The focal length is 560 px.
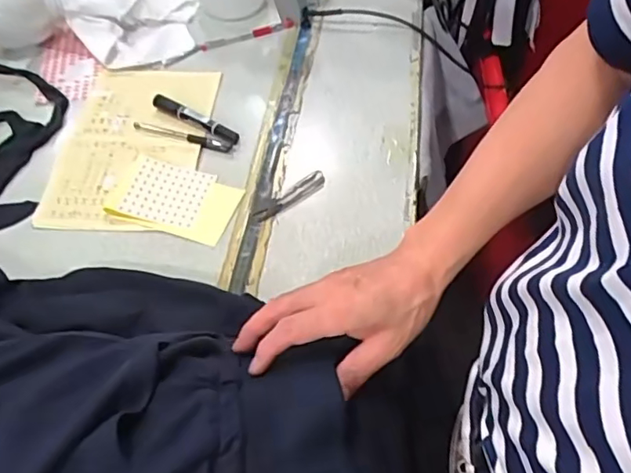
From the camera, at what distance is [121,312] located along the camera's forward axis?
558 mm

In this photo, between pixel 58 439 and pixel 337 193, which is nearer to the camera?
pixel 58 439

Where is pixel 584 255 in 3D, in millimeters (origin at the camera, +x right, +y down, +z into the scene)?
(134, 10, 281)

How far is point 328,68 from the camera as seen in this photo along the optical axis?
847mm

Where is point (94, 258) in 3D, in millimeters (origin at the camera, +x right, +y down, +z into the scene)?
(-257, 26, 654)

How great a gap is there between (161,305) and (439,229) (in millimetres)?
301

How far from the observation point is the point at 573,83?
40.3 centimetres

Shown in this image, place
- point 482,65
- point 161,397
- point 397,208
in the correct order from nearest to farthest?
point 161,397 → point 397,208 → point 482,65

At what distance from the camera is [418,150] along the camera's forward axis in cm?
72.1

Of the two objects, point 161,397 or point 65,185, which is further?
point 65,185

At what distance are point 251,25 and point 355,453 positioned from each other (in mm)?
733

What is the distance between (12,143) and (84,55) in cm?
19.1

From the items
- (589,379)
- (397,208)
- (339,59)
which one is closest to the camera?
(589,379)

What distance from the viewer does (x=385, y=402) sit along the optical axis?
435 millimetres

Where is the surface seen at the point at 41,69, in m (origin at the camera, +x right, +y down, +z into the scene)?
(-0.415, -0.253, 0.850)

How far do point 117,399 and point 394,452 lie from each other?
8.13 inches

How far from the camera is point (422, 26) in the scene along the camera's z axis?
90.3 centimetres

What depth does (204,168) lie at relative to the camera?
2.358 feet

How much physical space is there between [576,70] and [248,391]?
330 millimetres

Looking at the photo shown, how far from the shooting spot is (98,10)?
2.852 ft

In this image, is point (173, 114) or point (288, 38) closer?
point (173, 114)

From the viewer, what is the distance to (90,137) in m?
0.766

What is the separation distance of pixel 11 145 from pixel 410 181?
0.539 metres
